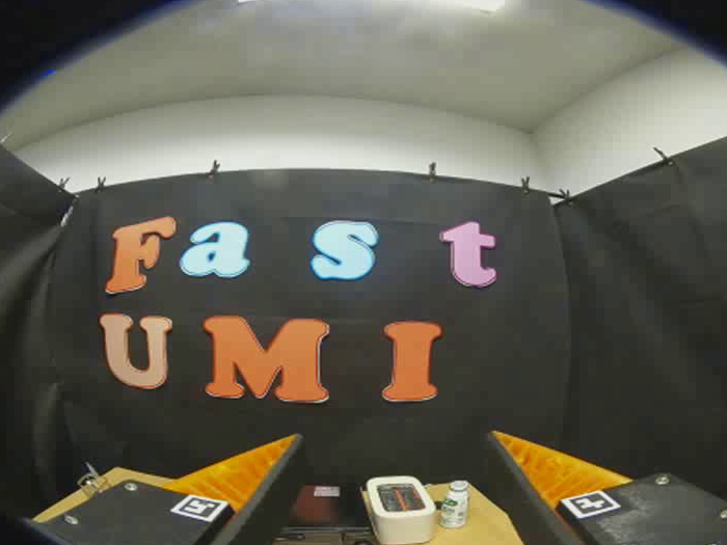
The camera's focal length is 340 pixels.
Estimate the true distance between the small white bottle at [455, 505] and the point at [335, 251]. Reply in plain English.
Straight-line distance, the small white bottle at [455, 505] to the point at [335, 251]: 35.1 in.

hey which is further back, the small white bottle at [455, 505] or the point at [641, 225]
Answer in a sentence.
Of the pair the small white bottle at [455, 505] and the point at [641, 225], the one farther out is the point at [641, 225].

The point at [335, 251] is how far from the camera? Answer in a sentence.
From where the picture was taken, the point at [335, 251] is about 43.2 in away.

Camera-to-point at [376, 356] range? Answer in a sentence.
The range from the camera to the point at [376, 356] is 39.6 in.

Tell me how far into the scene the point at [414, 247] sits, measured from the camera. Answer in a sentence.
Judging by eye, the point at [414, 247] is 43.9 in from the camera.

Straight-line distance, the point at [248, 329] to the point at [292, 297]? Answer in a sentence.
Between the point at [248, 329] and the point at [292, 297], the distance is 7.1 in.

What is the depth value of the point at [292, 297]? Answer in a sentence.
The camera is separated from the point at [292, 297] by 41.1 in.

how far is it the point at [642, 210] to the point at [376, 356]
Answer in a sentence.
In the real scene, the point at [642, 210] and the point at [376, 356] are separated by 41.8 in, point to point.

